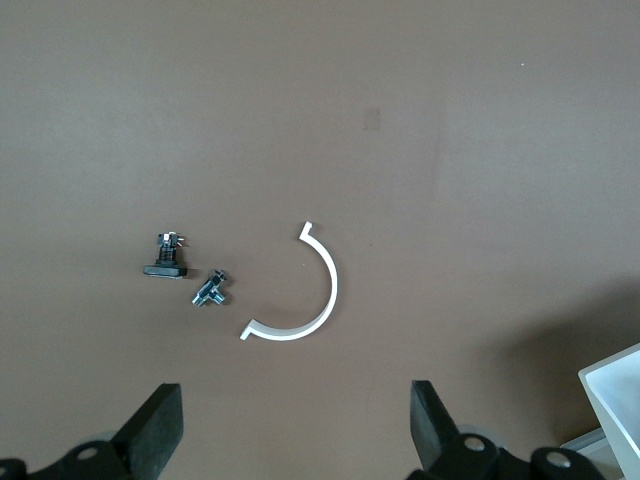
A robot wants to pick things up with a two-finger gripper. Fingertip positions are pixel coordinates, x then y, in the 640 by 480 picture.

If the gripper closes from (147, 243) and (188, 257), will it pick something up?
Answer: Yes

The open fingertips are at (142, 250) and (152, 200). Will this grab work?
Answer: No

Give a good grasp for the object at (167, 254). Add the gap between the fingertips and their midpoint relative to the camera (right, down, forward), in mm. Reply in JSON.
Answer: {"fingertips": [[145, 260], [191, 271]], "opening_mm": 69, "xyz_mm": [-222, 31, 557]}

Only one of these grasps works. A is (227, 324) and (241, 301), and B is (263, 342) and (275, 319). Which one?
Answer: B

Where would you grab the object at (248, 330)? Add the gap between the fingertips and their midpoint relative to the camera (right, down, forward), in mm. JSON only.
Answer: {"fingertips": [[317, 306], [335, 316]], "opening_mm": 30, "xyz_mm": [4, 97, 565]}

